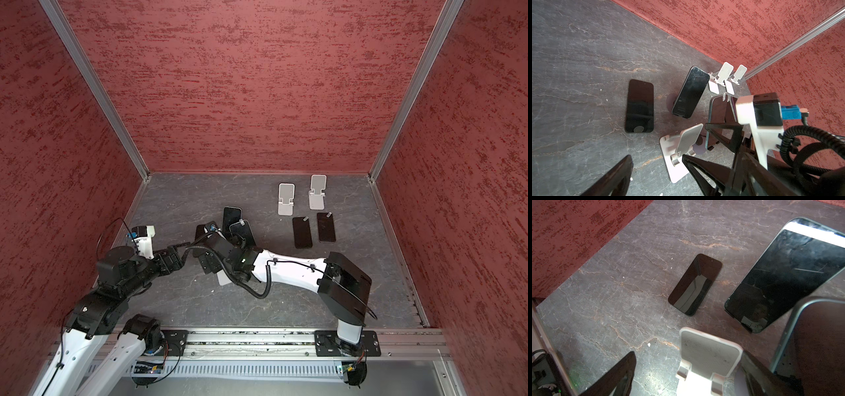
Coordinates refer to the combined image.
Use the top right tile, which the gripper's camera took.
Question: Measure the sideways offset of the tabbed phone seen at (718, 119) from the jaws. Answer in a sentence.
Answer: Seen from the wrist camera, the tabbed phone seen at (718, 119) is offset from the fingertips by 89 millimeters to the right.

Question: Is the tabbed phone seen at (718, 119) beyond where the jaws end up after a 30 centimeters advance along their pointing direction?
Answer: No.

